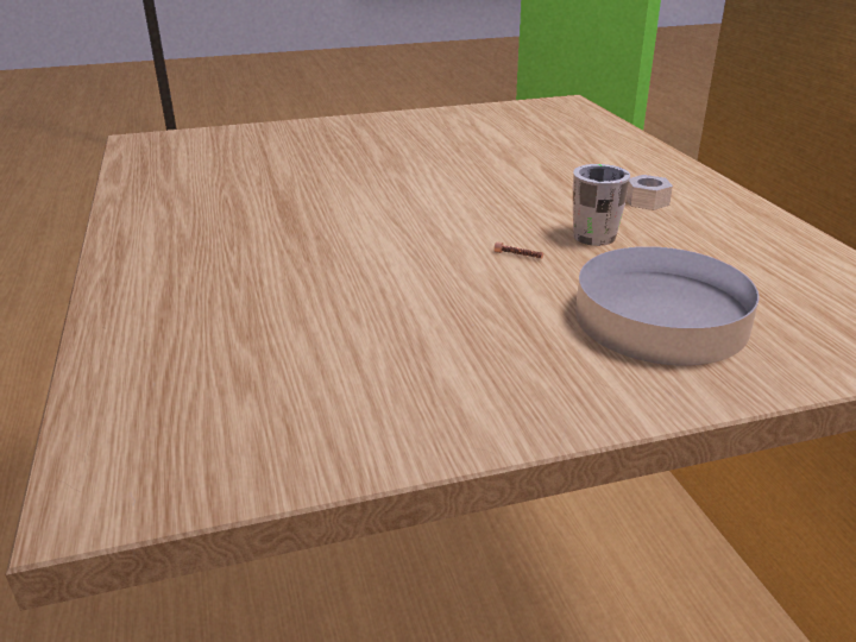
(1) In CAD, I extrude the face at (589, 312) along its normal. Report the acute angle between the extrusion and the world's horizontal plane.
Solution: 0°
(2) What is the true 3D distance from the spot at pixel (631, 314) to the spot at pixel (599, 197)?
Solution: 13.4 centimetres
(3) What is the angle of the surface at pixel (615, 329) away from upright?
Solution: 0°
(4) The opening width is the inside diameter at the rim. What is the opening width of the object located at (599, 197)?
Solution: 3.9 centimetres
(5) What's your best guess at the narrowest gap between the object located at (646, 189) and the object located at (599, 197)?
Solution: 6.4 centimetres
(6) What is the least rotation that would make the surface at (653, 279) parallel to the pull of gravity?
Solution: 90°
